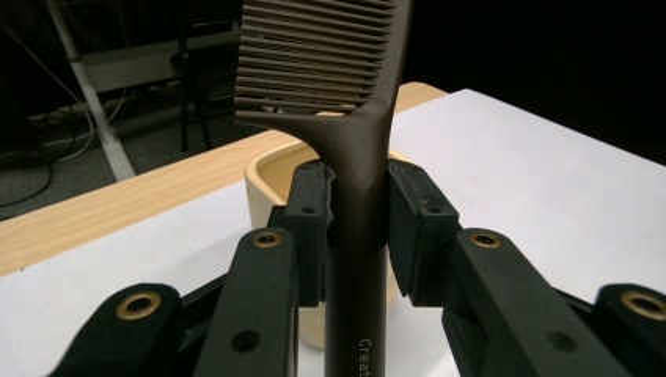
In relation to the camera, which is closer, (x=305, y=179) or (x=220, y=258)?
(x=305, y=179)

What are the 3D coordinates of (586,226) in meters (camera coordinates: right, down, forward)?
(0.242, 0.037, 0.320)

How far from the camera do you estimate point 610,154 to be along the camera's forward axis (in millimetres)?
422

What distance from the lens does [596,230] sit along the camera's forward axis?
0.317m

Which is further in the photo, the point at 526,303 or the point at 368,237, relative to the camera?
the point at 368,237

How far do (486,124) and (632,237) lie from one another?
0.693 ft

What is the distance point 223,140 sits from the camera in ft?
4.925

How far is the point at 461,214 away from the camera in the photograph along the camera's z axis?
12.70 inches

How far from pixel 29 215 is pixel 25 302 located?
131mm

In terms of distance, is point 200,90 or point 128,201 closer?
point 128,201

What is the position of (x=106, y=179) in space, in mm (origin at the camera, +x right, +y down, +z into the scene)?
(-864, -31, 1294)

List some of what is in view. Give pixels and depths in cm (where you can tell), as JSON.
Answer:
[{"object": "dark brown comb", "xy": [346, 134], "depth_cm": 9.9}, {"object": "cream square cup", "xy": [266, 178]}]

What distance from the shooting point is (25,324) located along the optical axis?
0.219 metres

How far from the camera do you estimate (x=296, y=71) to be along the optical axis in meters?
0.100

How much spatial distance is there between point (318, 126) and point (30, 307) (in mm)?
258

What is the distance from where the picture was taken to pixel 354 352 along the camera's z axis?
0.331 feet

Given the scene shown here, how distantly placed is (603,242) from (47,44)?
1781 millimetres

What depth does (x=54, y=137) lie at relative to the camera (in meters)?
1.476
